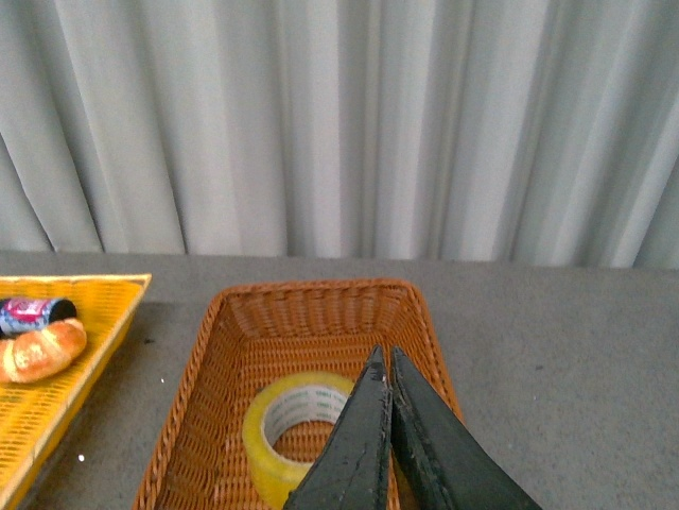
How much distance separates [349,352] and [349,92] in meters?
0.350

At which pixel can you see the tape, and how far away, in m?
(284,424), 0.388 m

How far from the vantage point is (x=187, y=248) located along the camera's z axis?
2.356ft

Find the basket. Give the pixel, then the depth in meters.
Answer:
(212, 360), 0.428 meters

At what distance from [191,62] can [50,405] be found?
17.37 inches

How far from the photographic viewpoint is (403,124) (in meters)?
0.610

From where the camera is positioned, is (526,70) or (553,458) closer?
(553,458)

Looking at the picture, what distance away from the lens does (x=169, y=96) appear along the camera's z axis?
0.589m

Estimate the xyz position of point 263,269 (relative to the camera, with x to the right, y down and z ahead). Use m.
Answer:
(-0.122, 0.014, 0.674)

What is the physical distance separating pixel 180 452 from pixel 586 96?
0.642m

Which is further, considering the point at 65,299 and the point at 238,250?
the point at 238,250

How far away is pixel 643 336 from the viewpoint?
531 mm

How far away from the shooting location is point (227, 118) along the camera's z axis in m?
0.580

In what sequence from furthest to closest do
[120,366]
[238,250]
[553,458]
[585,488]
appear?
[238,250] > [120,366] > [553,458] > [585,488]

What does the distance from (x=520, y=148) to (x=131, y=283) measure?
1.847ft

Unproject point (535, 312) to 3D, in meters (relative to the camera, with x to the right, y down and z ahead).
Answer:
(0.266, 0.072, 0.573)

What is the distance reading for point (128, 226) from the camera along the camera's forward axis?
679 millimetres

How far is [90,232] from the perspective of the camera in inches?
27.60

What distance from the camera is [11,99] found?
56.8cm
